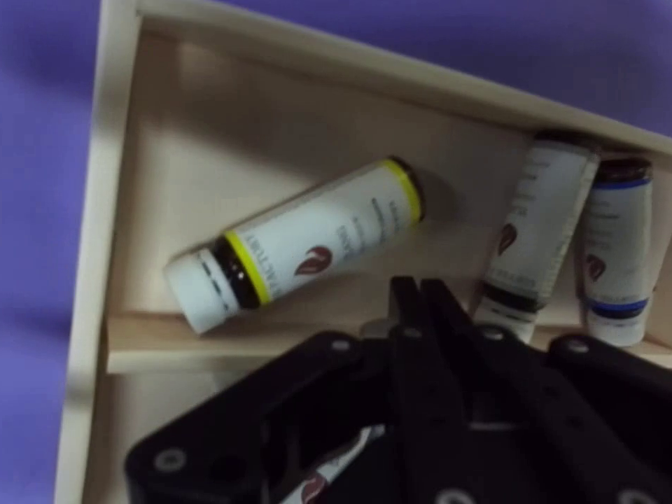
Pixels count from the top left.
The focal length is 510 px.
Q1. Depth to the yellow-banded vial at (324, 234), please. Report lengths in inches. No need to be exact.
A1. 6 in

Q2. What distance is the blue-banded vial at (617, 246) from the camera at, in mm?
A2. 208 mm

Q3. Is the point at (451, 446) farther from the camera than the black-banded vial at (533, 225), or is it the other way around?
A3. The black-banded vial at (533, 225)

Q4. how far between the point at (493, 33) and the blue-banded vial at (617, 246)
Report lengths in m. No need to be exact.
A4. 0.10 m

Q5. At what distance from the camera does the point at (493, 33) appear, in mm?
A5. 179 mm

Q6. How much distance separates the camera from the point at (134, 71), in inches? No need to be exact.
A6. 5 in

